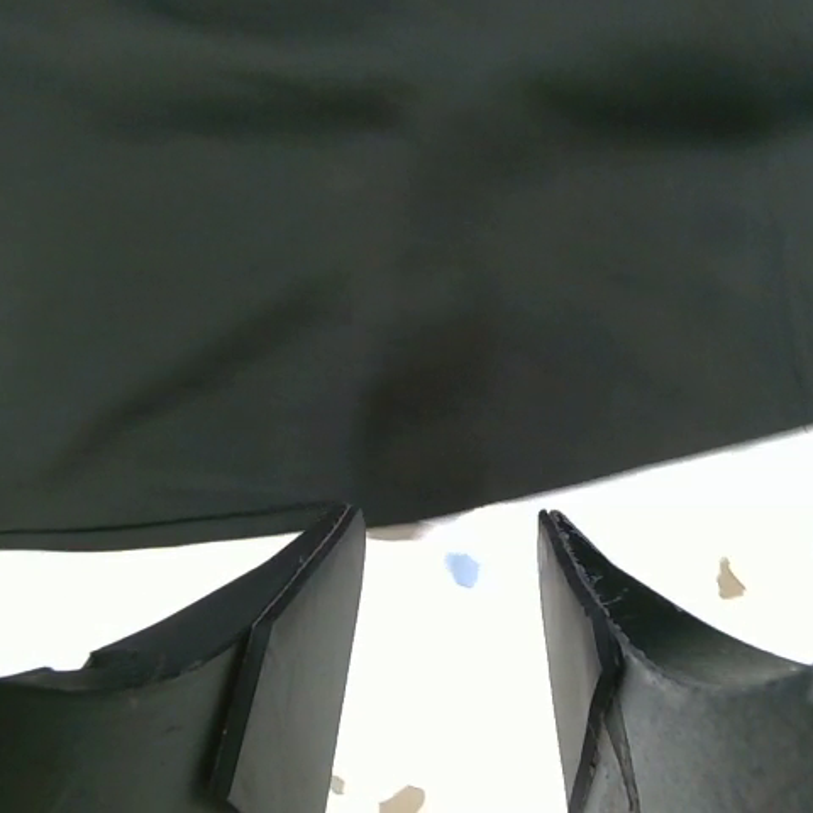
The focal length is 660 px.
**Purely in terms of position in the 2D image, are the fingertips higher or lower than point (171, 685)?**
Higher

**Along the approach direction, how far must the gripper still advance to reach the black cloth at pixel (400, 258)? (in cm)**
~6.8 cm

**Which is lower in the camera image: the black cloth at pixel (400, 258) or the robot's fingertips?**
The robot's fingertips

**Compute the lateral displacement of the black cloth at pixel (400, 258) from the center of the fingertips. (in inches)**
Left by 0.6 in

